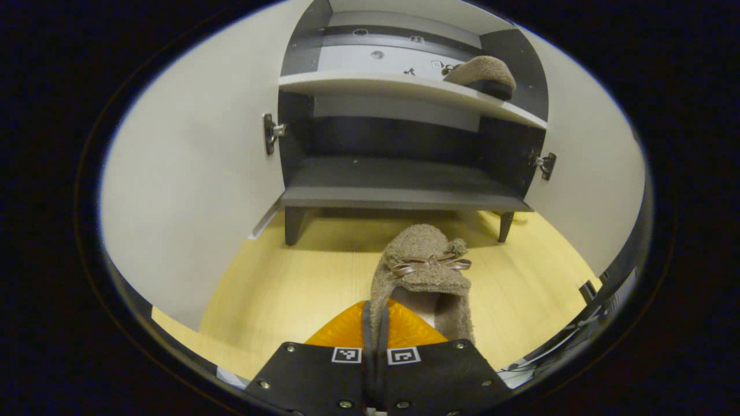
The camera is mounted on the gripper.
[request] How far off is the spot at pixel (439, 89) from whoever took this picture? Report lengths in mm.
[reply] That's 175 mm.
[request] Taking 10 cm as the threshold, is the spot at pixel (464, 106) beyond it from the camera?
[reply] yes
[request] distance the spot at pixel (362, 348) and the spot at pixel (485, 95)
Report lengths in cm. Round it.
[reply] Around 32 cm, point to point.
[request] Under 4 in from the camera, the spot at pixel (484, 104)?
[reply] no
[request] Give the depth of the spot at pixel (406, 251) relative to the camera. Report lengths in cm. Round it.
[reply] The spot at pixel (406, 251) sits about 16 cm away.
